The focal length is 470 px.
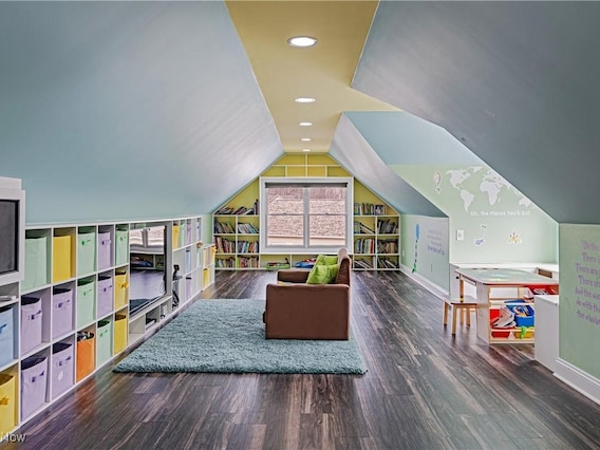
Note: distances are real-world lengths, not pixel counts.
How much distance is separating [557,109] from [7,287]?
3.03 meters

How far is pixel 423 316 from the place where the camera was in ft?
18.6

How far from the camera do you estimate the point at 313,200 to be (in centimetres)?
1036

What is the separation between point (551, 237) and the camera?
6.25m

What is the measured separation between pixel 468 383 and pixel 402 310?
2.58 metres

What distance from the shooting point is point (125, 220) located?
4.71 m

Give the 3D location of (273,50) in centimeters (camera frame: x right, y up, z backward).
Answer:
(-20, 127, -339)

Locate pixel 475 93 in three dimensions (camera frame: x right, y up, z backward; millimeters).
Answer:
(1038, 776, -2732)

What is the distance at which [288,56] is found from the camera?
139 inches

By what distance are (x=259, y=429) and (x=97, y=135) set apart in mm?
2031

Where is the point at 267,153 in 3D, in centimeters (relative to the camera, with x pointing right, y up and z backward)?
(-57, 127, -828)

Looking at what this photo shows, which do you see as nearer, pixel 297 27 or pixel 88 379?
pixel 297 27

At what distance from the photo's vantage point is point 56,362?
124 inches

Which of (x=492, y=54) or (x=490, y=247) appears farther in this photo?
(x=490, y=247)

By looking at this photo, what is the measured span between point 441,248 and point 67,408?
5.38 metres

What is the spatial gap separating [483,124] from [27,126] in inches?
104

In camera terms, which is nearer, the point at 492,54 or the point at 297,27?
the point at 492,54

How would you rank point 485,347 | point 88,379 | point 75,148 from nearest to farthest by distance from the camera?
1. point 75,148
2. point 88,379
3. point 485,347

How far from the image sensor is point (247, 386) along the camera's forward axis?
3.45 metres

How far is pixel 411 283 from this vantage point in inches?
320

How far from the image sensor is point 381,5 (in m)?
2.56

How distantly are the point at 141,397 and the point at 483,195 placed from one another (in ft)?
16.5

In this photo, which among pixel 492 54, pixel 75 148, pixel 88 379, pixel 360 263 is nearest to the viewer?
pixel 492 54
